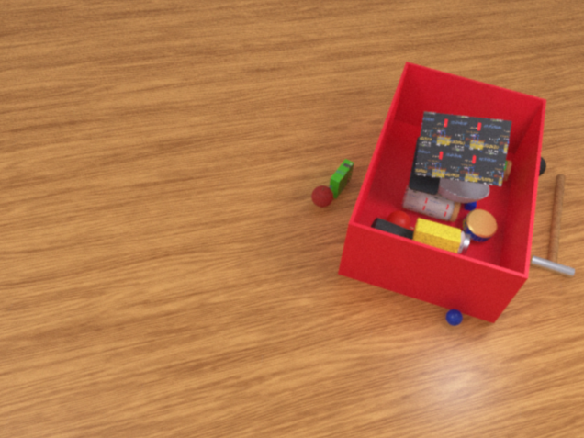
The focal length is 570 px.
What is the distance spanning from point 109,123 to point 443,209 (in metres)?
0.987

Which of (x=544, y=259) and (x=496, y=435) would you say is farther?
(x=544, y=259)

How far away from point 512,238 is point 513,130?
398 mm

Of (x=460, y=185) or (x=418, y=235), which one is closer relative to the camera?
(x=418, y=235)

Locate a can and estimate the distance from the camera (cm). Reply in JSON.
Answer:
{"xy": [479, 225], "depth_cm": 145.4}

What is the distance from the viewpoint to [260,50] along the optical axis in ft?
6.294

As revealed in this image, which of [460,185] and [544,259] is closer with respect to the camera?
[544,259]

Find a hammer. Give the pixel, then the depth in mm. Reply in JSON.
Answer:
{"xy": [555, 235], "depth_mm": 1488}

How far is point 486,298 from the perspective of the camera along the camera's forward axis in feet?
4.226

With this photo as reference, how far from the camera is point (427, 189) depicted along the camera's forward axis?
56.00 inches

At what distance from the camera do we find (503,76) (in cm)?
190.4

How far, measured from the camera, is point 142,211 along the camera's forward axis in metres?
1.508

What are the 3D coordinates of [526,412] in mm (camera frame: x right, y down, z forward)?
(521, 430, 1233)

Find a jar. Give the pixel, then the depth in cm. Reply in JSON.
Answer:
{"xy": [431, 205], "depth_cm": 148.7}

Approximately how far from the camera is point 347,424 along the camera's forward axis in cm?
120.6

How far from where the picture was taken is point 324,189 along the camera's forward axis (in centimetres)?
150.7

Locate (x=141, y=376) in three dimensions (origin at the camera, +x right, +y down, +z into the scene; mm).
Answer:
(-324, 342, 1252)

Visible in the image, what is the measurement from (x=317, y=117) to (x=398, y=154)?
10.99 inches

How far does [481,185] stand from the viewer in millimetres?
1516

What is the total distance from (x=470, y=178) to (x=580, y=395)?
556mm

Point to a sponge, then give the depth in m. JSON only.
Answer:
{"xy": [437, 235], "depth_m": 1.260}
